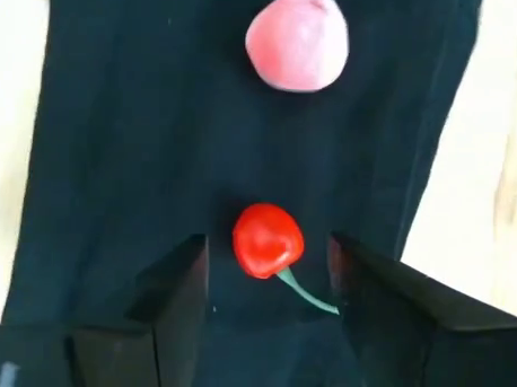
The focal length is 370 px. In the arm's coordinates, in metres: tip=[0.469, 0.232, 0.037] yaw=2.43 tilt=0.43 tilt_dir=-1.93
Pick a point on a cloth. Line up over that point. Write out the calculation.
Cloth: pixel (172, 142)
Spot straight below the gripper: (276, 242)
Gap right in the picture ≈ -0.037 m
Gap up in the picture ≈ 0.034 m
Picture right, in the arm's axes = (cos(yaw), sin(yaw)) = (cos(2.43), sin(2.43)) = (-0.757, 0.653)
Picture up, in the arm's axes = (-sin(yaw), cos(yaw)) = (-0.653, -0.757)
Move = gap right * picture right + gap up * picture up = -0.037 * (-0.757, 0.653) + 0.034 * (-0.653, -0.757) = (0.006, -0.050) m
Goal = tip + move = (0.469, 0.232) + (0.006, -0.050) = (0.475, 0.182) m
Length of the move = sqrt(0.006^2 + (-0.050)^2) = 0.050 m
Lined up before moving (within 0.02 m)? 0.050 >= 0.02, so no
